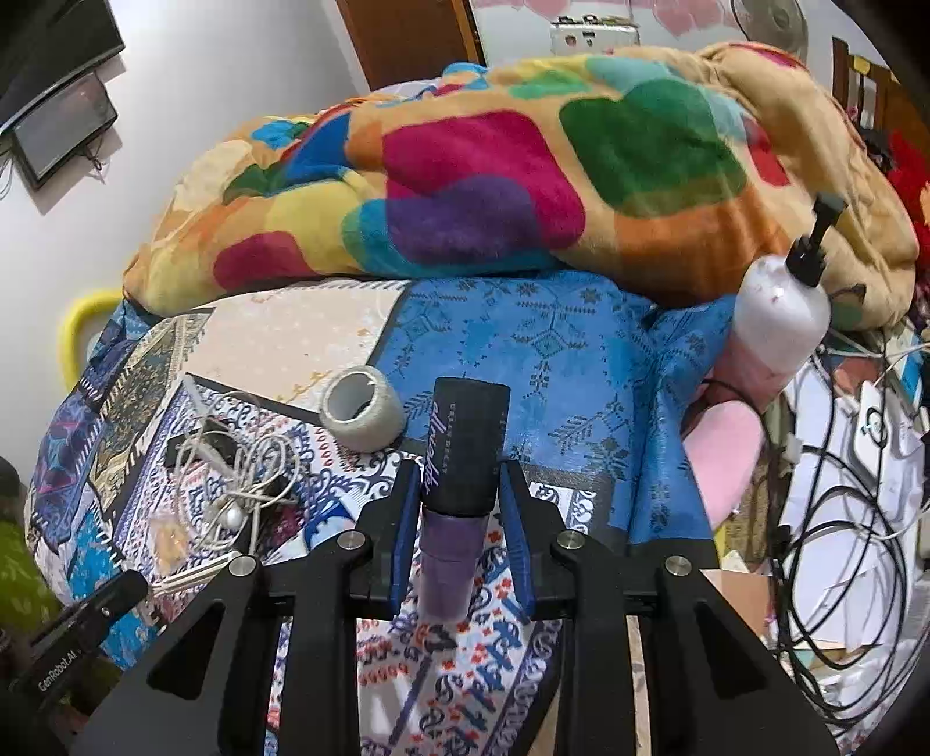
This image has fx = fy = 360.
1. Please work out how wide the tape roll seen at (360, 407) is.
My estimate is 3.5cm.
